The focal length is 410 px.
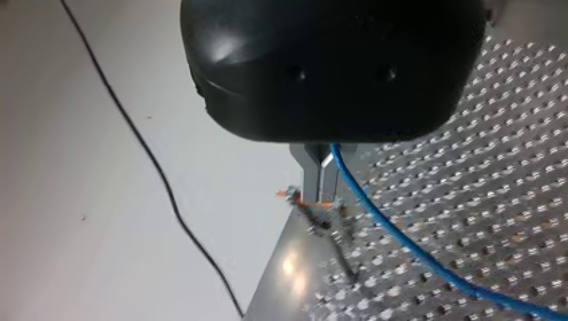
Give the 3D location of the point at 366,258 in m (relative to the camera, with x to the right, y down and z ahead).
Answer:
(0.068, 0.075, 0.358)

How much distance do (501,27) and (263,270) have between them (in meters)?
0.360

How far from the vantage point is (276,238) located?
392 millimetres

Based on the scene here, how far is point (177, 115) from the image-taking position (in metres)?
0.501

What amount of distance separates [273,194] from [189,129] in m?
0.146

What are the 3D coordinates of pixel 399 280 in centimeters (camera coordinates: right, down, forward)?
(9.4, 9.0, 34.3)

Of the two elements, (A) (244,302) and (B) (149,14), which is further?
(B) (149,14)

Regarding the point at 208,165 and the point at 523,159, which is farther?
the point at 208,165

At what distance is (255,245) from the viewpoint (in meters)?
0.394

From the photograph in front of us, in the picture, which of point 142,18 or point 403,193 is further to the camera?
point 142,18

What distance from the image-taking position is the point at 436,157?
1.272 ft

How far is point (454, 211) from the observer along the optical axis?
1.179 feet

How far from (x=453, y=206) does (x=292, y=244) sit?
148 millimetres

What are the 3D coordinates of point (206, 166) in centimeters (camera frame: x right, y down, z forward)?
(-9.1, -0.8, 45.4)

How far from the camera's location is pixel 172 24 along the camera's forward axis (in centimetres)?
59.1

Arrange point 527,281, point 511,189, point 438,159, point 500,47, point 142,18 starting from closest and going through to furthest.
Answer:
1. point 527,281
2. point 511,189
3. point 438,159
4. point 500,47
5. point 142,18

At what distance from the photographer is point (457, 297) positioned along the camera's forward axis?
327 millimetres

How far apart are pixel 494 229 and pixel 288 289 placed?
0.184 m

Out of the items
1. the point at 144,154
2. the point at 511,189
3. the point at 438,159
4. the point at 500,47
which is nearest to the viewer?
the point at 511,189

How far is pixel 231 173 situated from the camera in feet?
1.452

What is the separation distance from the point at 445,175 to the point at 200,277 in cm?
25.1

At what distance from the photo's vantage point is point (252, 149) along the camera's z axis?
1.478 feet

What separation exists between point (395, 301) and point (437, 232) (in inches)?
2.80
